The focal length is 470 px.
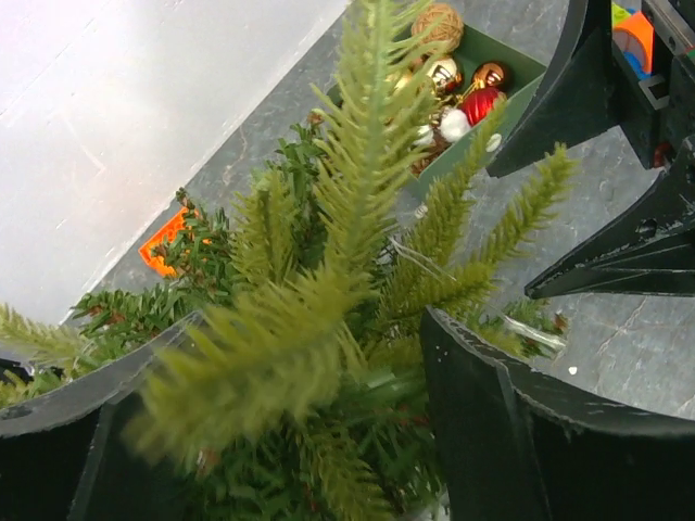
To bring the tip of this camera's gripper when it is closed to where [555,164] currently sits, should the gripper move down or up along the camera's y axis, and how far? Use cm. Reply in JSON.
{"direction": "up", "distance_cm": 5.1}

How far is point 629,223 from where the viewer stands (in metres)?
0.211

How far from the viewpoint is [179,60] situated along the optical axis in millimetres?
605

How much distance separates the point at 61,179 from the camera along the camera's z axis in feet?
1.859

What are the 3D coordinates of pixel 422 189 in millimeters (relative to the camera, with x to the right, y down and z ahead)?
(81, -77, 517)

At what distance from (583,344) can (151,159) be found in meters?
0.573

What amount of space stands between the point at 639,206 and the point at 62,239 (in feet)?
2.097

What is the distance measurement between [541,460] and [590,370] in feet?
1.324

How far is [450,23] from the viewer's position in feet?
1.798

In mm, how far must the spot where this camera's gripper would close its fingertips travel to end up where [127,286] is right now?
576

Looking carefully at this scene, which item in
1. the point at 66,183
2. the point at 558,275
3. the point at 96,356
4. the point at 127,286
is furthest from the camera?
the point at 127,286

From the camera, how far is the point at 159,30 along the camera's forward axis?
569 millimetres

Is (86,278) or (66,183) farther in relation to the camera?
(86,278)

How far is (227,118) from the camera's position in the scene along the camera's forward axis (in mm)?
701

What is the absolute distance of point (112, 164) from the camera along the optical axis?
604mm

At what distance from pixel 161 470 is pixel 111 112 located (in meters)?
0.589

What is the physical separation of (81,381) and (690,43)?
239 millimetres

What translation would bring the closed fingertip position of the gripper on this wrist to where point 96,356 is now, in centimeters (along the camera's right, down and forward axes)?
(-7.6, 1.4, 0.7)

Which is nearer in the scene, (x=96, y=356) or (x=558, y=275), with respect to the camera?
(x=96, y=356)

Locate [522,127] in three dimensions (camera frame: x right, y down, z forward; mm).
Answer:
(103, -78, 281)

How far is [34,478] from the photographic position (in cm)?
5.4

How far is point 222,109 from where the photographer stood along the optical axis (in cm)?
68.7

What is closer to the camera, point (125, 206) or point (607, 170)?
point (607, 170)

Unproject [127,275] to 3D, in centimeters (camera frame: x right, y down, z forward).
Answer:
(-31.2, 2.1, 65.0)

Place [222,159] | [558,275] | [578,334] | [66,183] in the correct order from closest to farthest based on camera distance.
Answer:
[558,275]
[578,334]
[66,183]
[222,159]

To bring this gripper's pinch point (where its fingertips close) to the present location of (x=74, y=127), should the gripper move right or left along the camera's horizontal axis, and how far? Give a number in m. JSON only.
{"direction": "left", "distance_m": 0.320}

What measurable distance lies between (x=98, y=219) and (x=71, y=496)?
64.6cm
